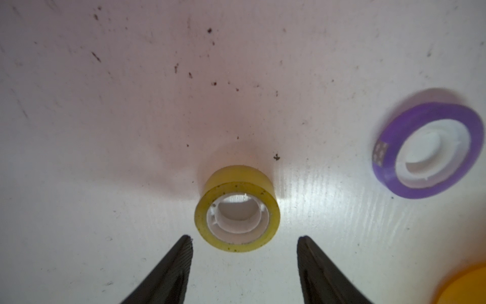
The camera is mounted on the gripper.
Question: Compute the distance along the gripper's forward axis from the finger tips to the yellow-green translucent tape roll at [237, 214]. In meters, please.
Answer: 0.024m

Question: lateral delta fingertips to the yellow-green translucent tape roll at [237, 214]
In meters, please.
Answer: left 0.004m

